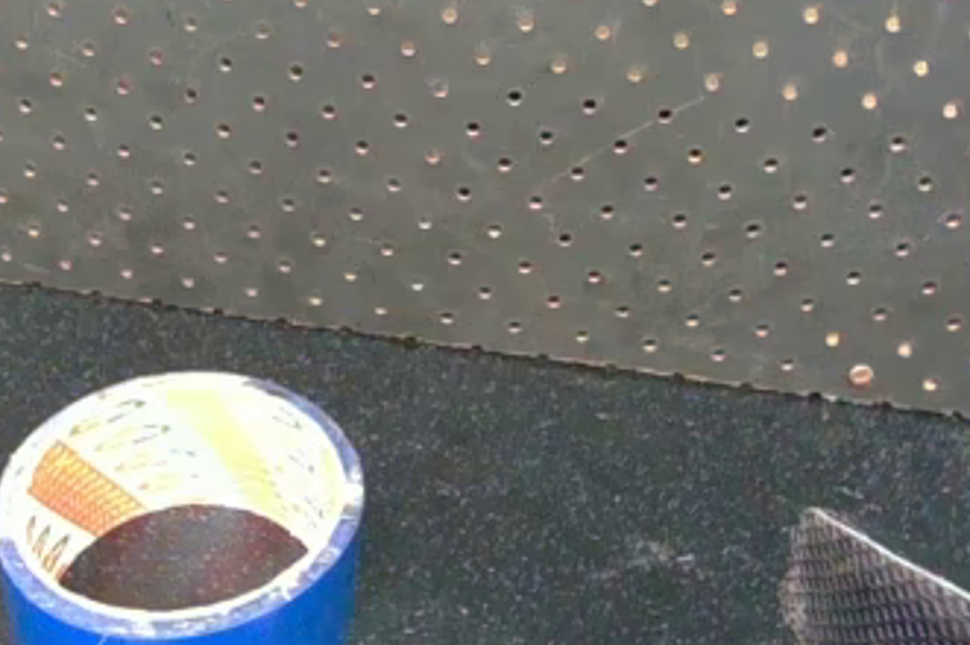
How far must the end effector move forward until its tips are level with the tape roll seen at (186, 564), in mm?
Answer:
about 125 millimeters
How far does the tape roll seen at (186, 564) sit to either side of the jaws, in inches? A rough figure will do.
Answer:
left: 2 inches
